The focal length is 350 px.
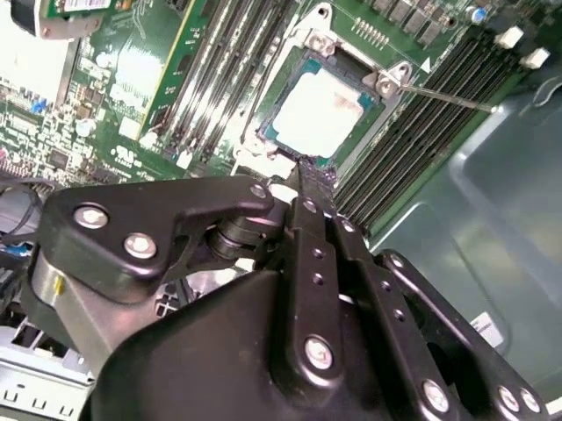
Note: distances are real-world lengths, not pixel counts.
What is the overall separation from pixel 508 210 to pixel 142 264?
0.179 meters

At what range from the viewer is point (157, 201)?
0.086 m

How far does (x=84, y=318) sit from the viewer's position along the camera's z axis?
0.065m

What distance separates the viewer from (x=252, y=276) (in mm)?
84

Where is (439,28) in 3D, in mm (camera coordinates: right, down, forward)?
(84, -94, 180)

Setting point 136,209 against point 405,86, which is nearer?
point 136,209

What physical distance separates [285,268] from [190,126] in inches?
5.97

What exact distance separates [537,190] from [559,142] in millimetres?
26

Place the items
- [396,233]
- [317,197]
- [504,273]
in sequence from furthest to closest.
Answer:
[396,233] → [504,273] → [317,197]

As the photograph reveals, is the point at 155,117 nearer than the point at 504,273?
No

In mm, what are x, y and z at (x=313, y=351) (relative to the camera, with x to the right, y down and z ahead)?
(6, 25, 62)

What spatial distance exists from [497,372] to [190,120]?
19.0 cm

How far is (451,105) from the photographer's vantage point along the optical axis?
20.7 cm

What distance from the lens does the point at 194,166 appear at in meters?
0.213

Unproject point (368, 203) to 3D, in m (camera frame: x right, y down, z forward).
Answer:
(0.062, -0.003, 0.244)

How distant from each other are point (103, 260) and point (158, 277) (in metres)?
0.011

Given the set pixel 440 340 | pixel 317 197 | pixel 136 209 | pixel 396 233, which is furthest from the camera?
pixel 396 233

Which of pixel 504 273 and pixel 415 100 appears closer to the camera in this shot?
pixel 504 273

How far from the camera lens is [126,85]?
0.204 m

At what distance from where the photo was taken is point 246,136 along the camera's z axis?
217 millimetres

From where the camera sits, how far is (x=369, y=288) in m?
0.091

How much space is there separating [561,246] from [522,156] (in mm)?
59

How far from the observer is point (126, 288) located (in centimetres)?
6.7
